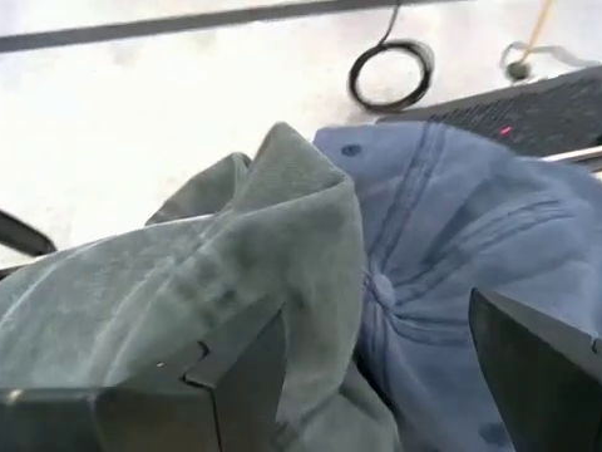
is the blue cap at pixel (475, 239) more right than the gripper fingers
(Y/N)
Y

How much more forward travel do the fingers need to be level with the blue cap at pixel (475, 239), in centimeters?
7.3 centimeters

